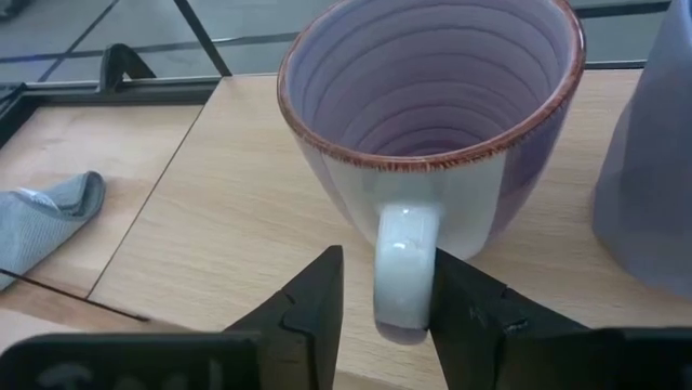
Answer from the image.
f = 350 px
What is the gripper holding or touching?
The gripper's fingers are around the handle of a mug.
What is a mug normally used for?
Drinking hot beverages
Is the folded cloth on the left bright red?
No, it's grayish-blue.
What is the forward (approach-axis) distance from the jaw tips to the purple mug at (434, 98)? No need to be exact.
6 cm
